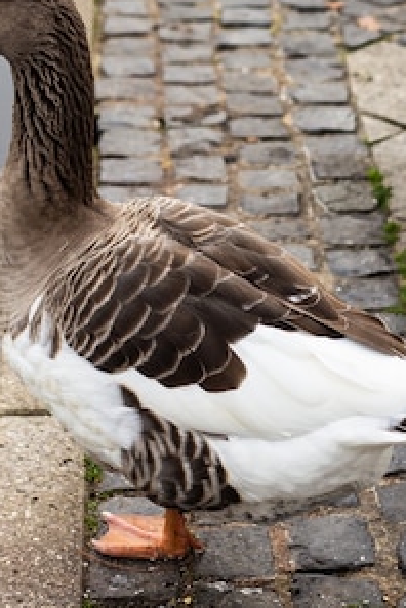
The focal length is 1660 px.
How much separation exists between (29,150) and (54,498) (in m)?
0.93

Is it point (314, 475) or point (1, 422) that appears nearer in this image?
point (314, 475)

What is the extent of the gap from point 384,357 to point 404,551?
0.67 metres

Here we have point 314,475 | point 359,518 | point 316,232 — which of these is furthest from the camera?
point 316,232

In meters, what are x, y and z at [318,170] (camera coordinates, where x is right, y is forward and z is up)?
(0.41, 5.87, 0.47)

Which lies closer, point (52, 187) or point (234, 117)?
point (52, 187)

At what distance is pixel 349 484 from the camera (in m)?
3.76

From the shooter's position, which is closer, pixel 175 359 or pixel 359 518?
pixel 175 359

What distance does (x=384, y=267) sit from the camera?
17.4 ft

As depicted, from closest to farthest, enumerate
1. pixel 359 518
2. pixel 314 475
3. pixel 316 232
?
pixel 314 475 → pixel 359 518 → pixel 316 232

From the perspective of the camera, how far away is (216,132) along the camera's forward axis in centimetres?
613

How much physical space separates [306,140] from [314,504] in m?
2.51

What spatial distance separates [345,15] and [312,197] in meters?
1.61

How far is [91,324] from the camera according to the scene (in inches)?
147

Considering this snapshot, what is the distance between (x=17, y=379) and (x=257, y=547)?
100cm

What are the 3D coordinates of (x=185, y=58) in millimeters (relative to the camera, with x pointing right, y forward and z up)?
(-70, 6719, 1000)

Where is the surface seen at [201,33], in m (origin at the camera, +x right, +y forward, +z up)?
(0.00, 6.92, 1.13)

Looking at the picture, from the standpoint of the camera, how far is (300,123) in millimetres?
6189

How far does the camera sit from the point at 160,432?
372 cm

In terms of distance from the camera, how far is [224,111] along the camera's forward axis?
630cm

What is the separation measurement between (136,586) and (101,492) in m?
0.40

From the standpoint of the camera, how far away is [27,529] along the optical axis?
426 centimetres

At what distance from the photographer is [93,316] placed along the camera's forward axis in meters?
3.72
